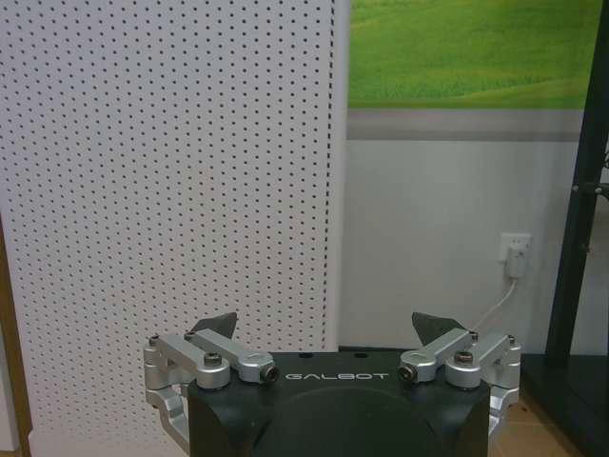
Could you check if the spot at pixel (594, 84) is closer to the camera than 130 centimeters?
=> yes
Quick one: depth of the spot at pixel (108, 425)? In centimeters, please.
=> 66.5 centimeters
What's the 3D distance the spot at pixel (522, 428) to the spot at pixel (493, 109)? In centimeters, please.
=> 82.3 centimeters
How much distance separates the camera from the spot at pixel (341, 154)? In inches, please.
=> 21.9 inches
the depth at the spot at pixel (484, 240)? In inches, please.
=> 42.5 inches
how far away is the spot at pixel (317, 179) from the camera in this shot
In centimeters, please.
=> 55.4 centimeters
